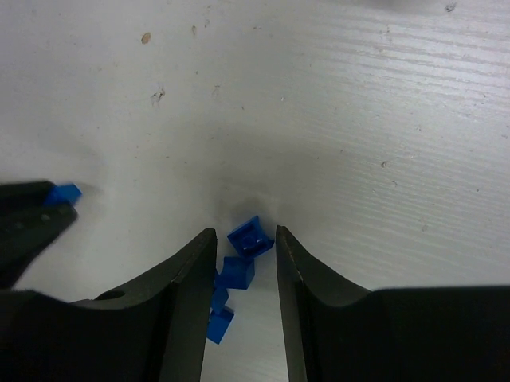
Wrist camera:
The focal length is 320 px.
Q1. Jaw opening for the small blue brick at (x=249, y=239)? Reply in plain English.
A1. A grasp on the small blue brick at (x=249, y=239) requires a jaw opening of about 1.6 centimeters.

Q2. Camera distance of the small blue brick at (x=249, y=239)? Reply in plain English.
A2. The range from the camera to the small blue brick at (x=249, y=239) is 15.0 centimeters.

